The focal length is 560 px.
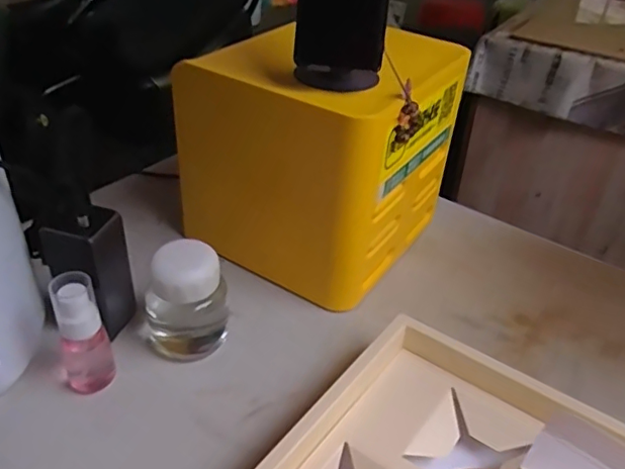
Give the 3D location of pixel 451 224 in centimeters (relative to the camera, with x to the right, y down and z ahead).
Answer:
(18.9, -1.3, 76.3)

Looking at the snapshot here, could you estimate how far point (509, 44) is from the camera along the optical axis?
1578mm

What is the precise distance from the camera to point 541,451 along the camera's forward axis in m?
0.261

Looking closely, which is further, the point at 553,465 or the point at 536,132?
the point at 536,132

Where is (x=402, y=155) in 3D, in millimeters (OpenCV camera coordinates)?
(88, -78, 554)

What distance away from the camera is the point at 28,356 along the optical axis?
51.2 centimetres

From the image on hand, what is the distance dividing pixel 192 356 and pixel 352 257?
0.187 meters

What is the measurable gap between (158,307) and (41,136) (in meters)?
0.857

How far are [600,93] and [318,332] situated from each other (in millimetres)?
1243

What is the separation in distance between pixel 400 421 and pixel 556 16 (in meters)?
1.648

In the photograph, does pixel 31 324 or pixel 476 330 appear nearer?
pixel 31 324

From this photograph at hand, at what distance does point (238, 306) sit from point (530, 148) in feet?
4.398

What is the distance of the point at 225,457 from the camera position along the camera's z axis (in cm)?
46.3

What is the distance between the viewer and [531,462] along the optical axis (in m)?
0.261

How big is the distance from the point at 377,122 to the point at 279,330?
0.232 metres

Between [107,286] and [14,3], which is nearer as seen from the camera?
[107,286]

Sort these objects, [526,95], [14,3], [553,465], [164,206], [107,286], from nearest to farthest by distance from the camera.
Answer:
[553,465]
[107,286]
[164,206]
[526,95]
[14,3]

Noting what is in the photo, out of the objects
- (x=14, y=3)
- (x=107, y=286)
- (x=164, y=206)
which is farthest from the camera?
(x=14, y=3)

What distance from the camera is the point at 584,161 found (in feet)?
5.282

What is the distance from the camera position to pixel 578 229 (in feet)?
5.630

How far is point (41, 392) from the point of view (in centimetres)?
49.6

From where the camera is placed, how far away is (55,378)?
50.7 cm

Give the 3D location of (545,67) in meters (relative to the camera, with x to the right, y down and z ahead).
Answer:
(0.638, -0.458, 1.539)
